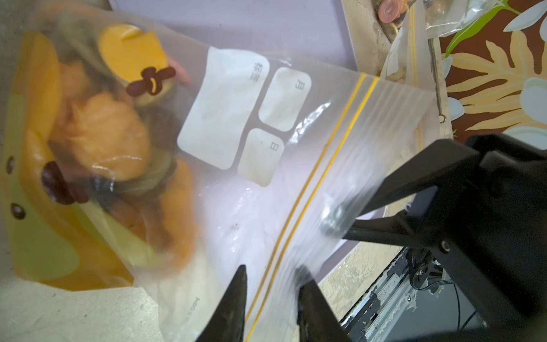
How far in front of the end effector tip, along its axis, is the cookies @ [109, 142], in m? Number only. 0.021
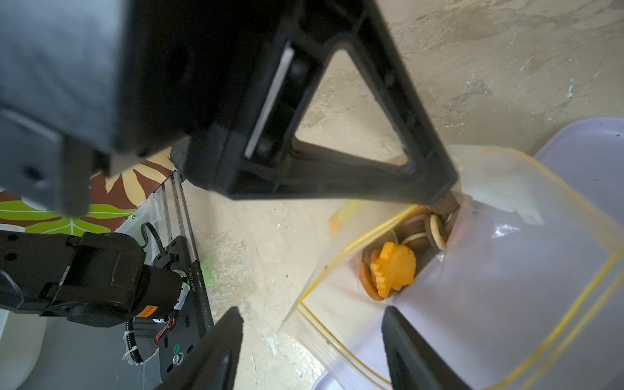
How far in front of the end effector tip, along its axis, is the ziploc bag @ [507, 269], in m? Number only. 0.080
